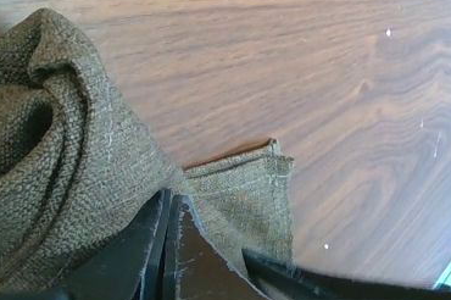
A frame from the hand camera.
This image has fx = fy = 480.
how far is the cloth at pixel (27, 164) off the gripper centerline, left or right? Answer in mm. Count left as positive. 29
